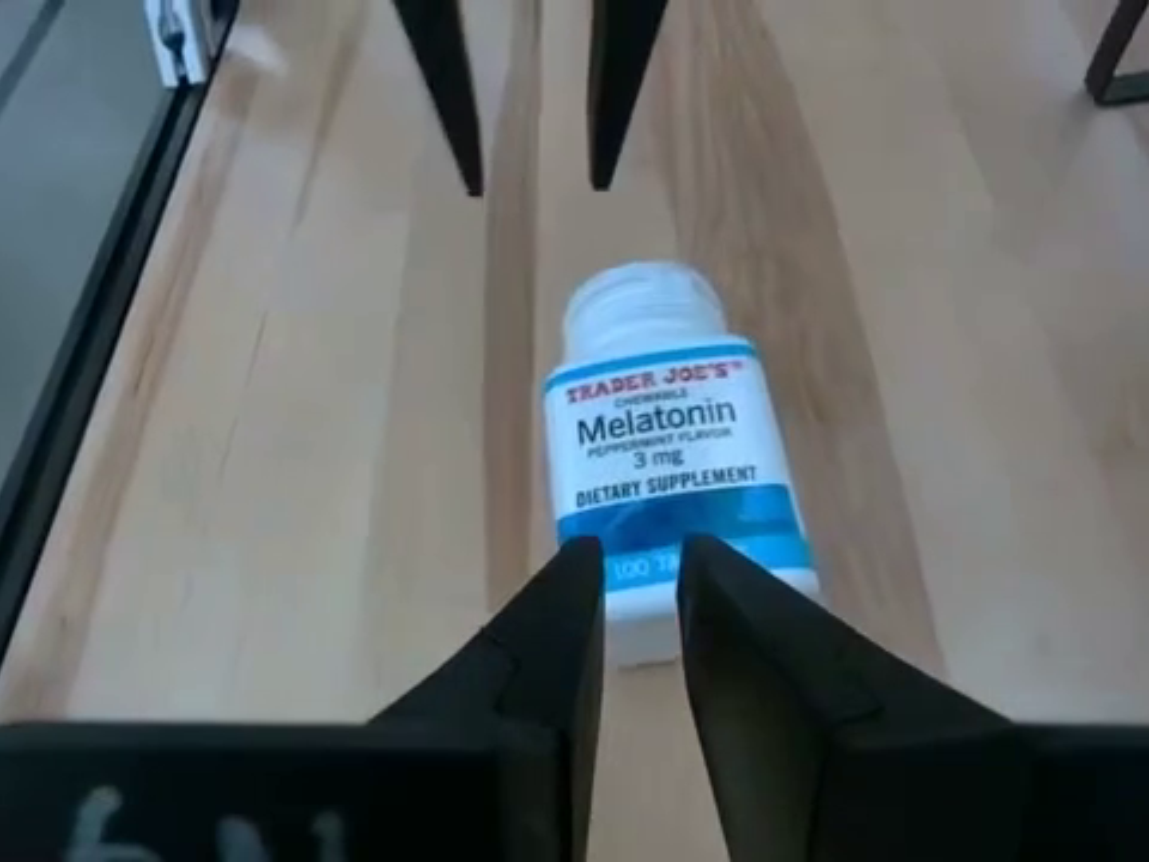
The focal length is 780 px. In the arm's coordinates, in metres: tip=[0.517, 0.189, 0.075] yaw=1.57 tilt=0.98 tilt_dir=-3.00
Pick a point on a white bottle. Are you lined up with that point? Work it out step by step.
White bottle: at (669, 468)
Going straight down, the gripper lands at: (694, 710)
Error right in the picture: about 0.002 m
Error up in the picture: about 0.036 m
Picture right, in the arm's axes = (cos(yaw), sin(yaw)) = (cos(1.57), sin(1.57)) = (0.001, 1.000)
Picture up, in the arm's axes = (-sin(yaw), cos(yaw)) = (-1.000, 0.001)
Move = error right * picture right + error up * picture up = 0.002 * (0.001, 1.000) + 0.036 * (-1.000, 0.001) = (-0.036, 0.002) m
Goal = tip + move = (0.517, 0.189) + (-0.036, 0.002) = (0.481, 0.191) m
Distance to move = sqrt((-0.036)^2 + 0.002^2) = 0.036 m
Lined up (within 0.02 m)? 0.036 >= 0.02, so no
